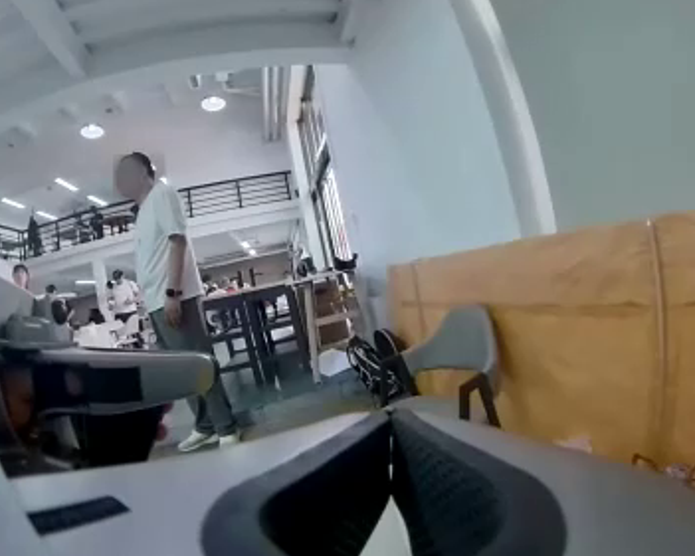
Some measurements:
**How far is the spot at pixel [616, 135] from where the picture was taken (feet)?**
2.1 feet

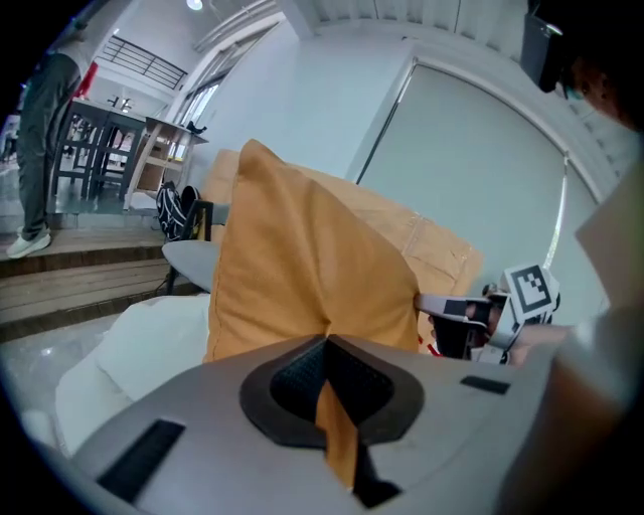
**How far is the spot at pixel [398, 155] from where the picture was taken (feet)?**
2.8 feet

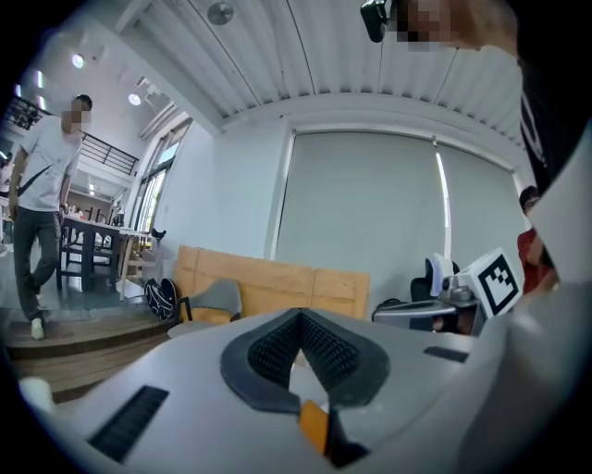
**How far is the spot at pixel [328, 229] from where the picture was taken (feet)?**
4.2 feet

